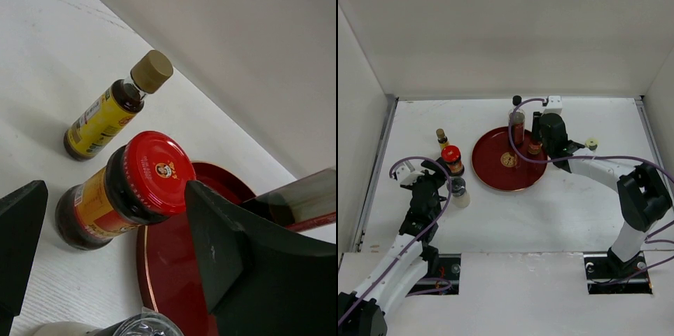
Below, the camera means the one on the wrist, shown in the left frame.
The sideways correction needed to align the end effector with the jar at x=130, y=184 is 9 mm right.
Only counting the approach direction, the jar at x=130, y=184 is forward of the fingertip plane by 33 mm.
